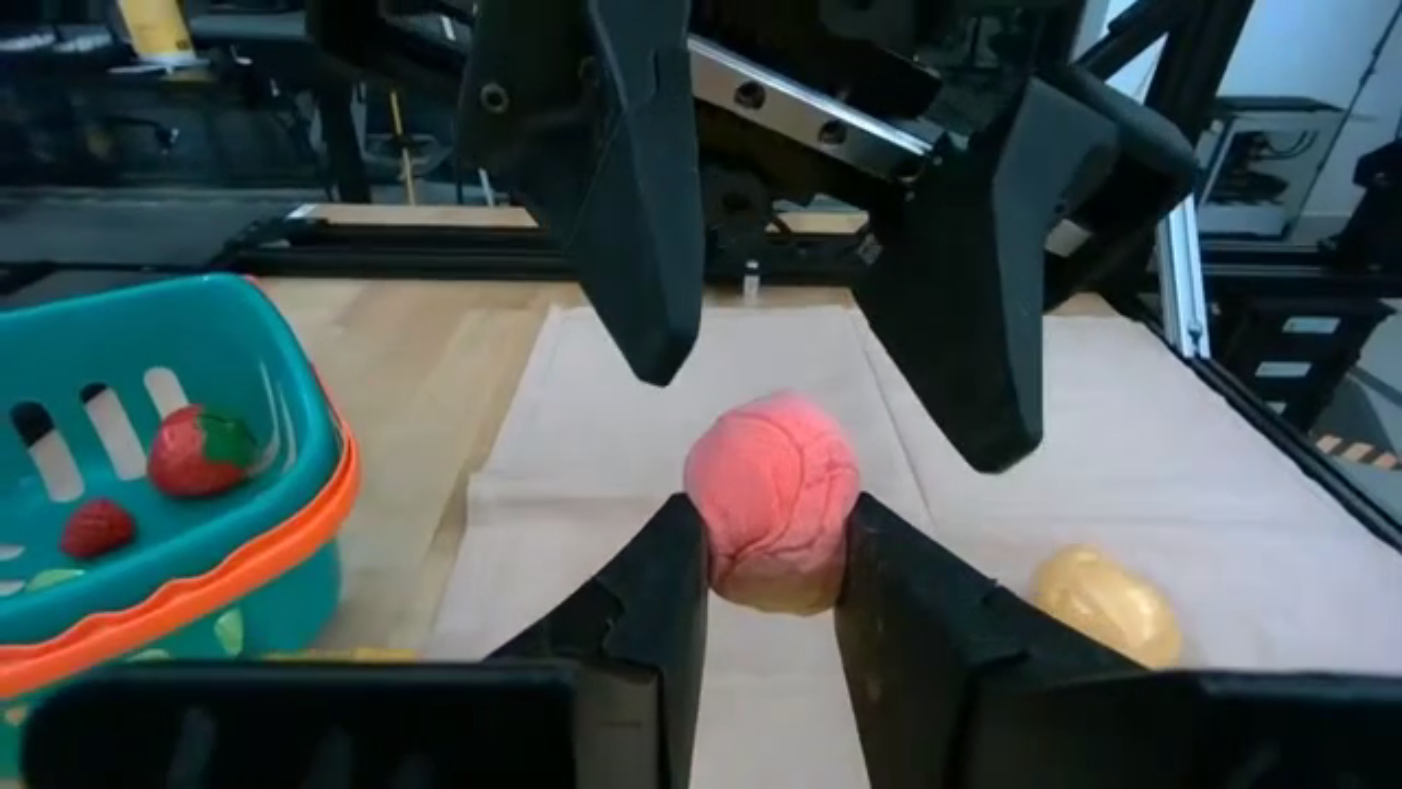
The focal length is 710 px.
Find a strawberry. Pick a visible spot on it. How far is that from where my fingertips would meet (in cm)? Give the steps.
Where the fingertips would meet: pixel (773, 525), depth ≈ 11.0 cm
Strawberry: pixel (202, 461), depth ≈ 33.8 cm
Ahead = object depth - fingertip depth = 33.8 - 11.0 = 22.8 cm
Right of the fingertips ≈ -25.3 cm
Down from the fingertips ≈ 1.0 cm
Distance = sqrt(ahead^2 + right^2 + down^2) = sqrt(22.8^2 + (-25.3)^2 + 1.0^2) = 34.1 cm
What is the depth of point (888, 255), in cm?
17.1
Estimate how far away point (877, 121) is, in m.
0.153
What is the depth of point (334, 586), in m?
0.281
